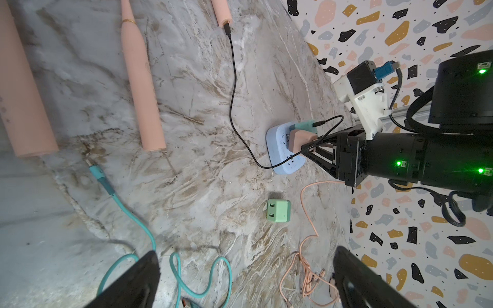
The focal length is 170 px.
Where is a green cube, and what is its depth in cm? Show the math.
Pixel: (278, 207)
Edge pixels: (267, 210), (290, 211)
Size in the image = √((290 − 267)² + (211 − 210)²) = 23 px
Actual size ≈ 4.8 cm
Distance = focal length × actual size / size in the image = 170 × 4.8 / 23 = 35.5 cm
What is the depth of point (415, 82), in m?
0.585
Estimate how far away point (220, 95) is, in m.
0.288
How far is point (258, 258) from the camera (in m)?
0.323
